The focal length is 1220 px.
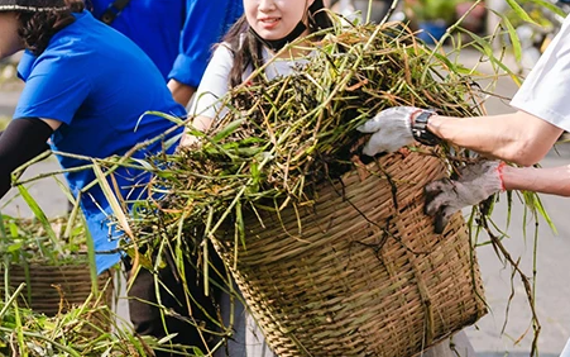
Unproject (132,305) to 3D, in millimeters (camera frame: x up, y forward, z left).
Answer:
(-394, 3815, 475)

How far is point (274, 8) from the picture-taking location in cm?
351

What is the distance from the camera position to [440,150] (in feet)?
9.87

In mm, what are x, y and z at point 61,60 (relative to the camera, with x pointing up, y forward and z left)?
(347, 3587, 656)

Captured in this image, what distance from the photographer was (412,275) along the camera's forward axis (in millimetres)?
2991

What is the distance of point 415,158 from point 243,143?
16.5 inches

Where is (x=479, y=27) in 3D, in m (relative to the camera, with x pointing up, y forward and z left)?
(1.97, 15.83, -2.54)

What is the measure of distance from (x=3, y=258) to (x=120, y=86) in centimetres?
68

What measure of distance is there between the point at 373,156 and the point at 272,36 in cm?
76

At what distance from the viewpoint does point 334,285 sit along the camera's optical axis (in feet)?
9.61

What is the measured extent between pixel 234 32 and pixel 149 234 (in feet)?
2.62

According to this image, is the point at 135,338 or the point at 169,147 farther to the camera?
the point at 169,147

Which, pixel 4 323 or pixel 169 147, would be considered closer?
pixel 4 323

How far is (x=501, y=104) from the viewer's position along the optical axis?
3.52 meters

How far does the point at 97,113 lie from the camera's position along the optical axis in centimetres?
371

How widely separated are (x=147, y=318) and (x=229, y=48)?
861 mm

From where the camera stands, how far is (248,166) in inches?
115

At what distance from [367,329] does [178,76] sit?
199cm

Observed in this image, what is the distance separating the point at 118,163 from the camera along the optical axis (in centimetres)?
317

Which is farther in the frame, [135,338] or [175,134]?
[175,134]

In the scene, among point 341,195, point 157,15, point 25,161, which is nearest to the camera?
point 341,195

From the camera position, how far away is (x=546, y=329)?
5.49 m

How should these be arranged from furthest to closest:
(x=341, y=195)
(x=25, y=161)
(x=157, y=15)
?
(x=157, y=15) → (x=25, y=161) → (x=341, y=195)
